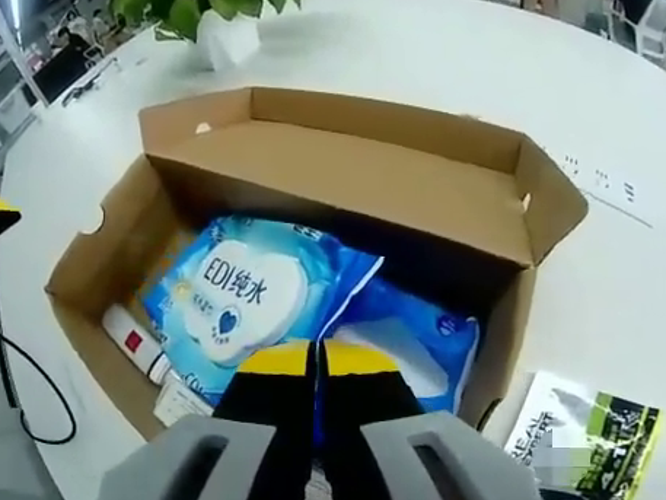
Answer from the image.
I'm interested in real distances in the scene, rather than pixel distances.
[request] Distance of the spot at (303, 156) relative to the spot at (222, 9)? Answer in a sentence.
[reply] The estimated distance from the spot at (303, 156) to the spot at (222, 9) is 32.8 cm.
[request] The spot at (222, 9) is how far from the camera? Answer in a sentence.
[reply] In camera coordinates, the spot at (222, 9) has a depth of 32.7 cm.
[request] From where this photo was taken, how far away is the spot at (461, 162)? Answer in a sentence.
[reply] From where the picture was taken, the spot at (461, 162) is about 24.8 cm away.
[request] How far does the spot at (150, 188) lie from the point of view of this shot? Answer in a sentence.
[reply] The distance between the lens and the spot at (150, 188) is 23.4 cm.
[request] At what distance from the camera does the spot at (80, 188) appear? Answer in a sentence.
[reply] The camera is separated from the spot at (80, 188) by 37.7 cm.
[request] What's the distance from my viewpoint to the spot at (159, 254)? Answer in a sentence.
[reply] Seen from the camera, the spot at (159, 254) lies at a depth of 26.4 cm.
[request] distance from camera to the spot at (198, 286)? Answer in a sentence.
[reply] Seen from the camera, the spot at (198, 286) lies at a depth of 18.0 cm.
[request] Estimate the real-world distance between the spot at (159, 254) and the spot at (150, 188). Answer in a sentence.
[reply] Measured point to point, the spot at (159, 254) and the spot at (150, 188) are 6.6 cm apart.
